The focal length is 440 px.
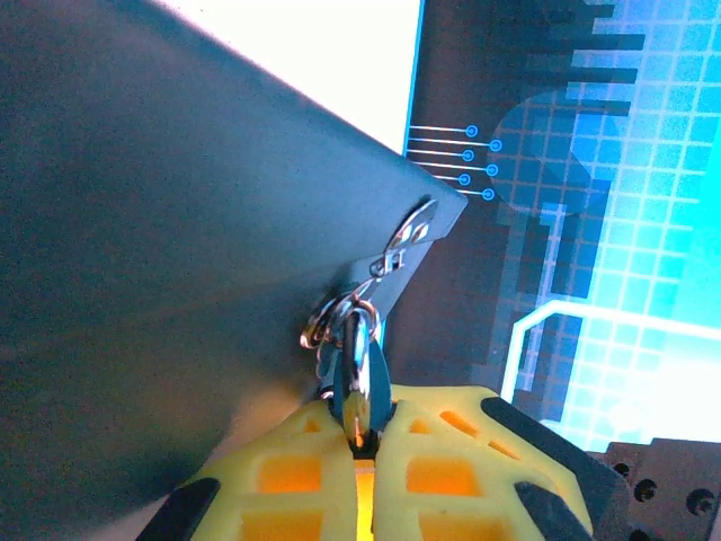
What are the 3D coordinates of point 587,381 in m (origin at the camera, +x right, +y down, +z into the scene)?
(0.350, 0.172, 0.671)

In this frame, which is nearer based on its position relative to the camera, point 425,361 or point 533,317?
point 533,317

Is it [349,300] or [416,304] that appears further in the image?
[416,304]

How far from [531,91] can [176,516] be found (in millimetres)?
712

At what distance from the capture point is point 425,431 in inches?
3.08

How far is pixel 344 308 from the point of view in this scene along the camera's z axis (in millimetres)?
97

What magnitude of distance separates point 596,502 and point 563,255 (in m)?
0.621

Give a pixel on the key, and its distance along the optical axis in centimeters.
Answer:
(357, 366), 8.5 centimeters

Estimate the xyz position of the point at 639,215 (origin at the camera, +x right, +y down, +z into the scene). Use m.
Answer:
(0.396, -0.077, 0.618)

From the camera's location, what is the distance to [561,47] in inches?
24.43

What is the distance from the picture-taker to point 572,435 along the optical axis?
688 millimetres

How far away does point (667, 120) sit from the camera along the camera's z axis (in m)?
0.591

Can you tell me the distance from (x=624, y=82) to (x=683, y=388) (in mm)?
443

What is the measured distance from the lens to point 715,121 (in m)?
0.573

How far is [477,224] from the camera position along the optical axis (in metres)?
0.693

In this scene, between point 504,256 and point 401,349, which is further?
point 401,349

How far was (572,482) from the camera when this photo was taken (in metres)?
0.097
